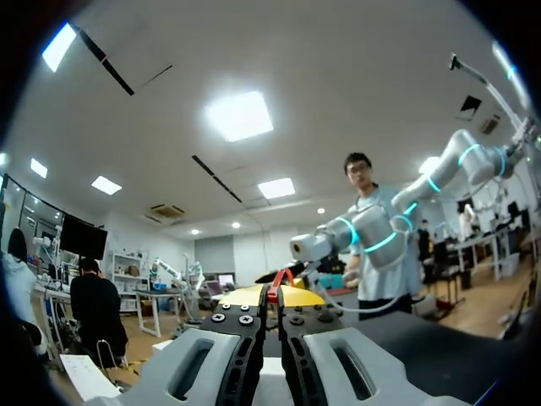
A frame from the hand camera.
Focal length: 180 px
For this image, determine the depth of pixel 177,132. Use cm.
Roughly 179.0 cm from the viewpoint.
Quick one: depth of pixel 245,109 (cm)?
That's 163.0 cm.
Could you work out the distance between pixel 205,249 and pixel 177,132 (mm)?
Approximately 4556 mm.
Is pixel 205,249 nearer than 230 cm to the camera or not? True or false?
false
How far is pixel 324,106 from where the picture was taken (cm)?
175.4 cm or so.
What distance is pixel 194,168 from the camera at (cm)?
Looks like 252.6 cm.
